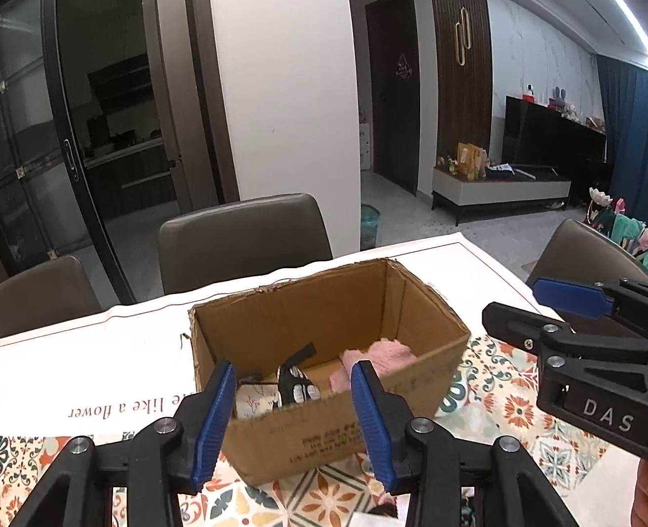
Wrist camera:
What is the depth value of the pink fuzzy cloth? Measure in inches. No need to be exact. Just the number.
12
Where in the image do you see the tablecloth, and how far from the camera (in inches)?
[74, 365], 15 inches
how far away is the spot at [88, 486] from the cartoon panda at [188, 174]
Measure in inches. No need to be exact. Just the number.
Can't see any cartoon panda
Between the spot at [462, 162] and the open cardboard box at [297, 311], what's closest to the camera?
open cardboard box at [297, 311]
